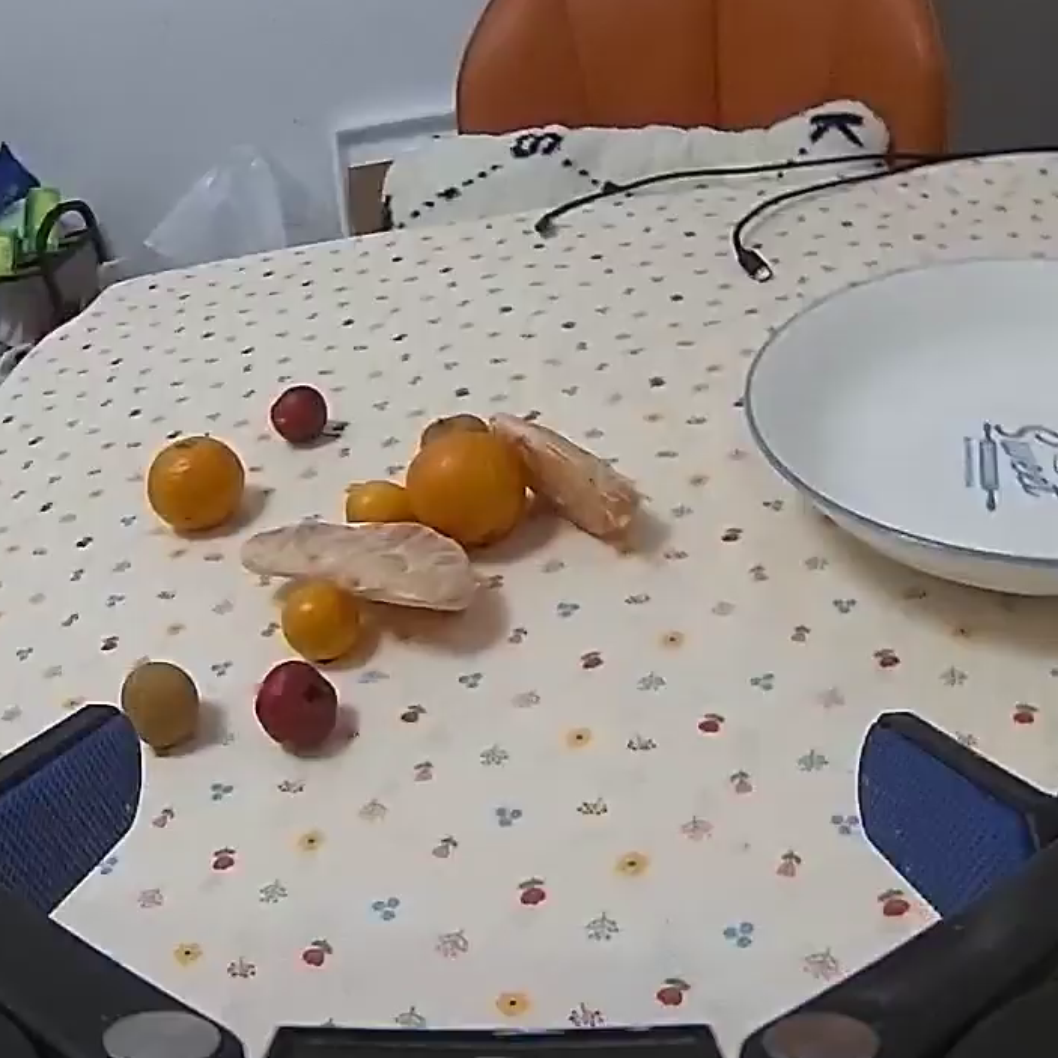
Question: From this photo, how wide is the scattered fruit @ column 199, row 477?
Answer: 40 mm

Question: How much distance separates the camera from the red fruit @ column 298, row 416?
Answer: 492 mm

Question: Which object lies further away from the lens, the black rack @ column 56, row 246 or the white bowl?
Answer: the black rack

